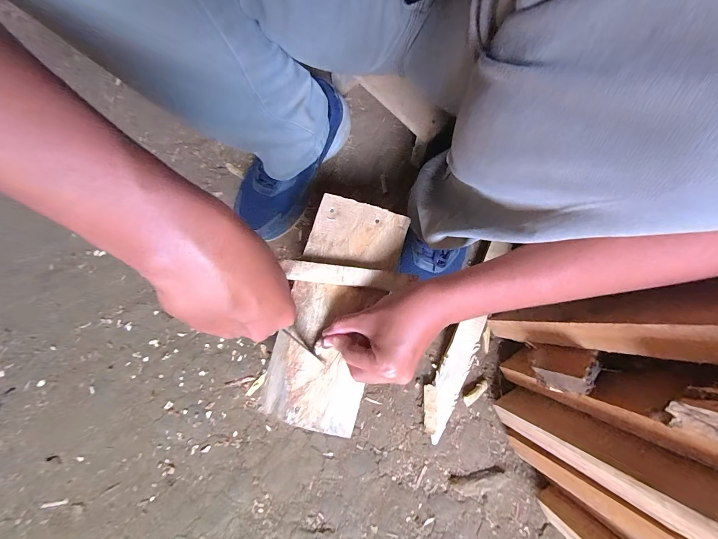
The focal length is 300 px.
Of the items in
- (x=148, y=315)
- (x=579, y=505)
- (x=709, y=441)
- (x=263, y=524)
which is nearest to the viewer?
(x=709, y=441)

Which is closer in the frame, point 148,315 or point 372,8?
point 372,8

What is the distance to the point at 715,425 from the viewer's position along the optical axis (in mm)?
194

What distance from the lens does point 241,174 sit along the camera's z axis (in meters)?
0.55

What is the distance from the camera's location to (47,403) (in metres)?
0.46

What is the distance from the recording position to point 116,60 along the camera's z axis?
22.2 cm

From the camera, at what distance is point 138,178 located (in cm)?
14.6

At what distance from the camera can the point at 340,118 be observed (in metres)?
0.50

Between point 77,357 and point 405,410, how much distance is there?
0.52 m

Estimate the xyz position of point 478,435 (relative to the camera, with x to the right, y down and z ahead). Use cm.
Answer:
(18.0, 24.9, 45.4)

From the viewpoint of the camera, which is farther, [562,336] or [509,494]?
[509,494]

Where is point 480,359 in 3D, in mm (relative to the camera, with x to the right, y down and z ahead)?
(196, 145, 485)

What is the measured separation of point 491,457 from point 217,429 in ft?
1.34

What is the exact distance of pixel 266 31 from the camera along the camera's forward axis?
27.3 cm

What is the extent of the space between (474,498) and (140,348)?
54.8 cm

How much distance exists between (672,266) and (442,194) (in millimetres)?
202

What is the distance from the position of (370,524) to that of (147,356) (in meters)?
0.41

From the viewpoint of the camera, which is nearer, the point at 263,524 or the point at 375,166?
the point at 263,524

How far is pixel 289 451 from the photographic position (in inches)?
17.36

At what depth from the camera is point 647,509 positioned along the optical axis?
251 mm

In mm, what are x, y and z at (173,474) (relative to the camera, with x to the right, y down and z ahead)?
(-268, 295, 436)

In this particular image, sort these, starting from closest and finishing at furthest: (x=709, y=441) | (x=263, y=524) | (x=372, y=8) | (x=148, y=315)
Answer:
(x=709, y=441) → (x=372, y=8) → (x=263, y=524) → (x=148, y=315)

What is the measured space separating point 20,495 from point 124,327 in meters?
0.26
